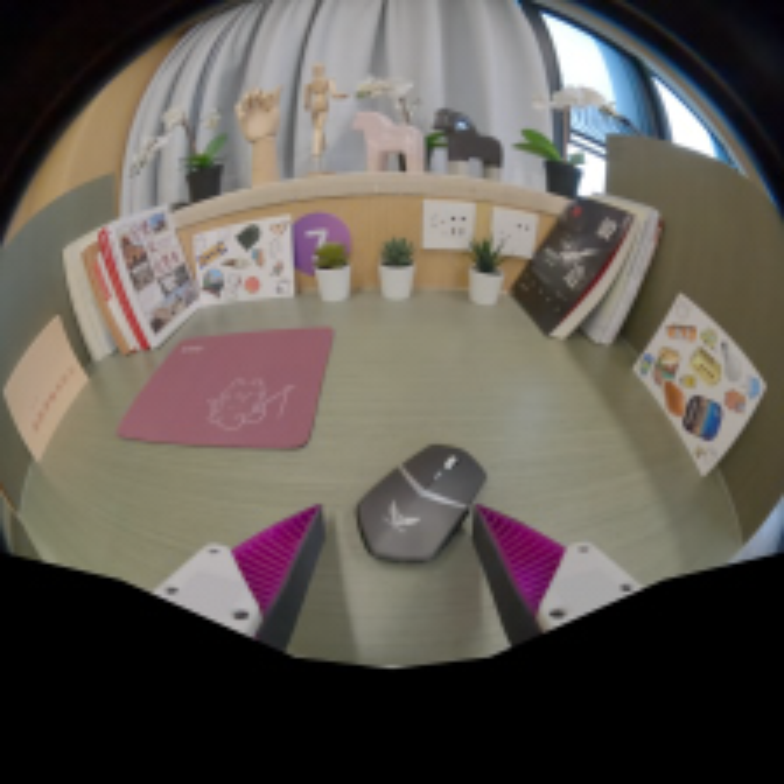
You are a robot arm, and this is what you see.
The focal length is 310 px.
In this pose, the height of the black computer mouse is 3.5 centimeters.
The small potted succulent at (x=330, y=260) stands 9.0 centimeters high.
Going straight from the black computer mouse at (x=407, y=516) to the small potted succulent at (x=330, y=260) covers 41.5 centimeters.
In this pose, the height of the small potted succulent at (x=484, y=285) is 9.8 centimeters.
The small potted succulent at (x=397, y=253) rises 9.3 centimeters from the table.
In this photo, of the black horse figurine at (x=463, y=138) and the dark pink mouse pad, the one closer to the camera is the dark pink mouse pad.
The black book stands 20.5 centimeters high.
